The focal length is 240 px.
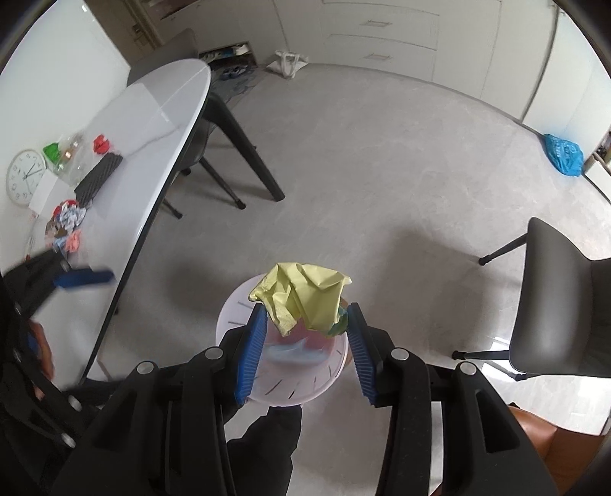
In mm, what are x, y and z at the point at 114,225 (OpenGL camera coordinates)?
(-293, 41, -275)

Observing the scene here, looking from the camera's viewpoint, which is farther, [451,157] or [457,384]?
[451,157]

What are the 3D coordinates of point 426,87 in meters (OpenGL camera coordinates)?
(0.894, 1.205, -1.249)

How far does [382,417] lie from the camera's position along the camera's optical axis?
27.99 inches

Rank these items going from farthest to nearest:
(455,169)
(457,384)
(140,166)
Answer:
(455,169), (140,166), (457,384)

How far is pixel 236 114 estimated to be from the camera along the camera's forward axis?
4.836 feet

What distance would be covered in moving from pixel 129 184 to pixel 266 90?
5.529ft

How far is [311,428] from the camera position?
29.36 inches

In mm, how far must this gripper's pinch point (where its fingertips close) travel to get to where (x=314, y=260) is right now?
853

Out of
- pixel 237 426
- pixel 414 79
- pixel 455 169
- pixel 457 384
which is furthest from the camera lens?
pixel 414 79

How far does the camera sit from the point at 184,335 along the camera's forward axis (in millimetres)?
969

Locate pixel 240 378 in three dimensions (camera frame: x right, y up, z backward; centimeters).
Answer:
(-2.2, -4.4, -7.1)

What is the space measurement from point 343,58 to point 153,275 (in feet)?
6.598

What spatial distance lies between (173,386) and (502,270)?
3.914ft

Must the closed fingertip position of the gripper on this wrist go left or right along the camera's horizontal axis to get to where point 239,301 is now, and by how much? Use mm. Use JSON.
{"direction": "left", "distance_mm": 134}

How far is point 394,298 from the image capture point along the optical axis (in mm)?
866

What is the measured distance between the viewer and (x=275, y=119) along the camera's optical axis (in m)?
1.353

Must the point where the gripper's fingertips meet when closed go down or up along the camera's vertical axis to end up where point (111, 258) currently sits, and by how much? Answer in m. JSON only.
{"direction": "up", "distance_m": 0.026}

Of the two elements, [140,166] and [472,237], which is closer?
[140,166]

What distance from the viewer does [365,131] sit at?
1182 millimetres

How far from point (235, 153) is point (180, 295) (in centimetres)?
87.4

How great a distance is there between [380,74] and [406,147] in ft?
2.798

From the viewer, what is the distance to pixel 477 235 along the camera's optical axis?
86.9 centimetres

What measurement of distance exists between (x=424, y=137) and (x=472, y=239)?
0.642m

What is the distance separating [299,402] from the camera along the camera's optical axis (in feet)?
1.146

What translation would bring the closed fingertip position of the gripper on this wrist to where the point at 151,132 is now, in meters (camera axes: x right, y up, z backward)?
(-0.301, 0.269, -0.216)
